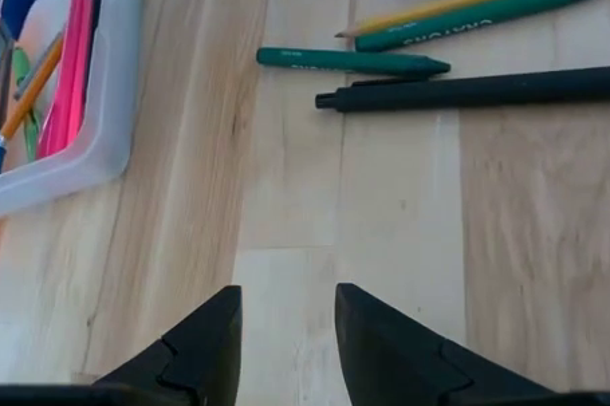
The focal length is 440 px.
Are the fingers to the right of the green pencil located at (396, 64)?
nope
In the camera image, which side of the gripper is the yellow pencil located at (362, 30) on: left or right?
right
